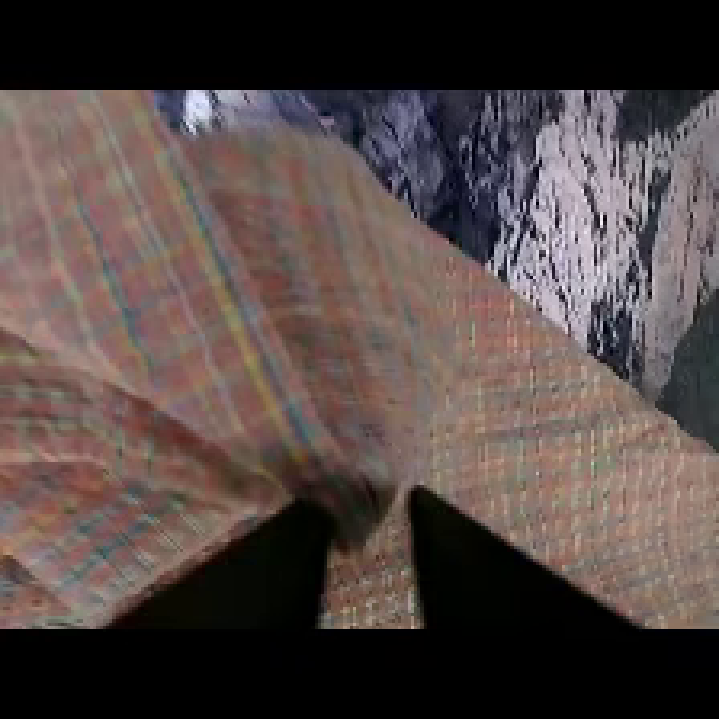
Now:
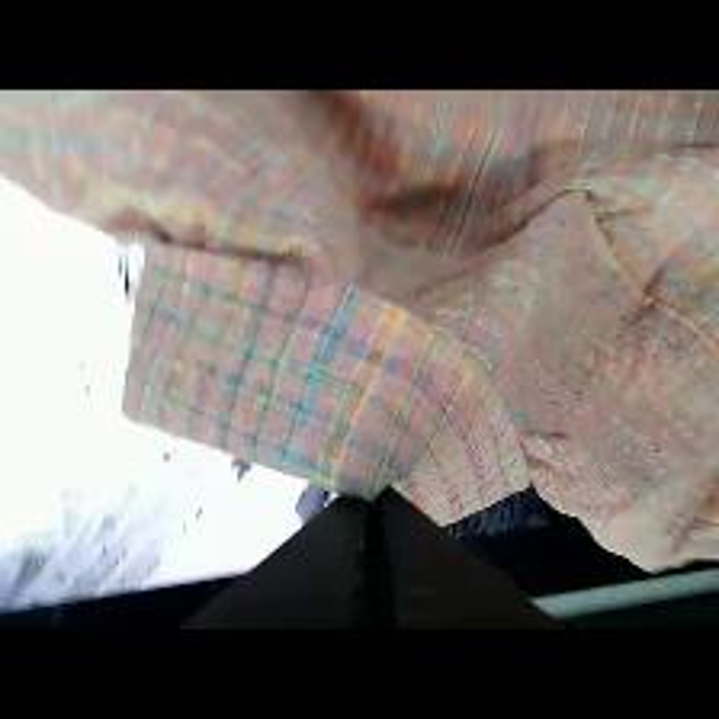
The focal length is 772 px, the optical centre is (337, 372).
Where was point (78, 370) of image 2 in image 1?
out of view
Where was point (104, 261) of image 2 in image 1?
out of view
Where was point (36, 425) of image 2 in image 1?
out of view
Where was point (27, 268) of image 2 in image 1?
out of view
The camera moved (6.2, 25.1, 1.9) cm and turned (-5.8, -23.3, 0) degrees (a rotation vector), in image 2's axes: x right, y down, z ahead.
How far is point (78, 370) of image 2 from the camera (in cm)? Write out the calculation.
Same point in image 1: out of view, so can't triangulate
Depth by eye: about 35.9 cm
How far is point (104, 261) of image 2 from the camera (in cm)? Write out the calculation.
Same point in image 1: out of view, so can't triangulate
Depth by eye: about 35.0 cm
